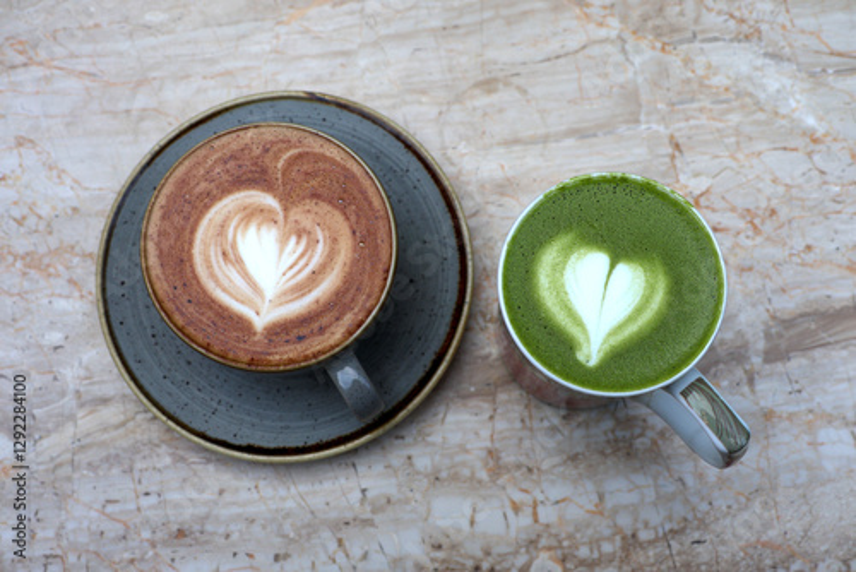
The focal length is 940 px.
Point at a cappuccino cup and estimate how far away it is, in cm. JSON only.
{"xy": [274, 254], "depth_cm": 37.0}
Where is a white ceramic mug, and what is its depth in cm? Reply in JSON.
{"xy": [663, 396], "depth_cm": 35.1}
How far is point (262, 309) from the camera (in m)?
0.37
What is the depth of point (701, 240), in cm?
35.7
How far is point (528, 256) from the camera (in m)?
0.36
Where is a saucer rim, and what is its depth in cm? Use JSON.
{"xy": [452, 327], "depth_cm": 39.0}
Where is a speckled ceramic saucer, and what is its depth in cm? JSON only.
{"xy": [297, 394], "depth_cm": 38.9}
